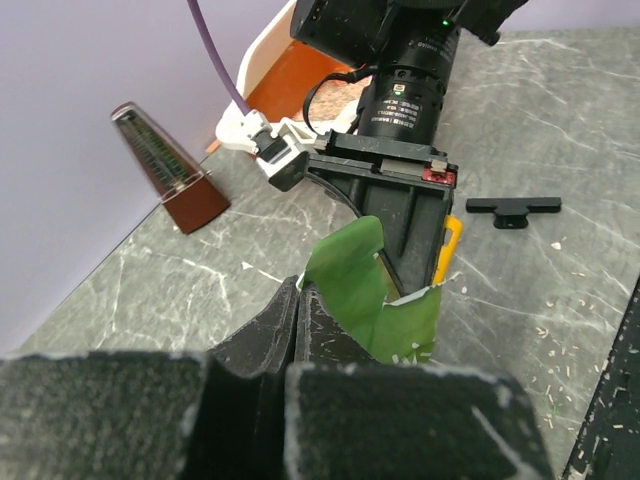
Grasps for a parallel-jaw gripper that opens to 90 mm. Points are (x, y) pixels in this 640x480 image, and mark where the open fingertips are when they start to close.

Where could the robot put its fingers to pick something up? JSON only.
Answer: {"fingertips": [[509, 230], [512, 194]]}

